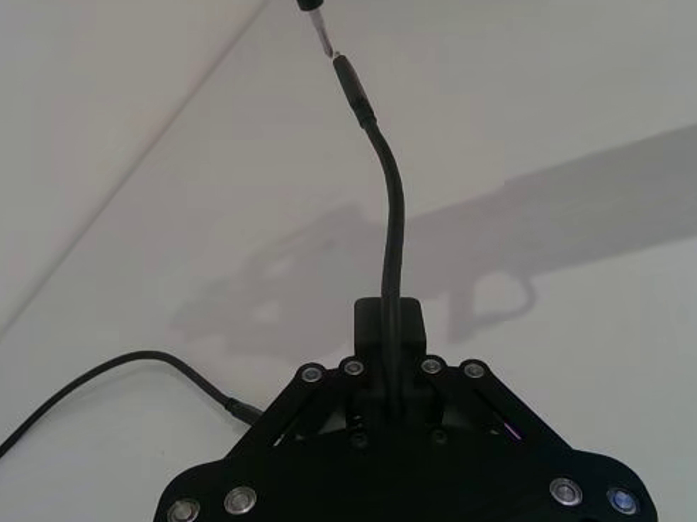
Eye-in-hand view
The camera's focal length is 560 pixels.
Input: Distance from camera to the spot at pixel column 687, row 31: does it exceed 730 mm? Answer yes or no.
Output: no
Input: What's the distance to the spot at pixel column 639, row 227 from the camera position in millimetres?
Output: approximately 274 mm
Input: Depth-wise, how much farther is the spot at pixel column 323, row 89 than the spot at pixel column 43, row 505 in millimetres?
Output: approximately 233 mm
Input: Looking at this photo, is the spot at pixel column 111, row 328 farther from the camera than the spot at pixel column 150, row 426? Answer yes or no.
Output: yes
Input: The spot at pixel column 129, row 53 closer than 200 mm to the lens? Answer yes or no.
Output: no
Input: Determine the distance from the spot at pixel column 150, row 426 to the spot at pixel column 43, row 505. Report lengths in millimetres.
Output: approximately 62 mm
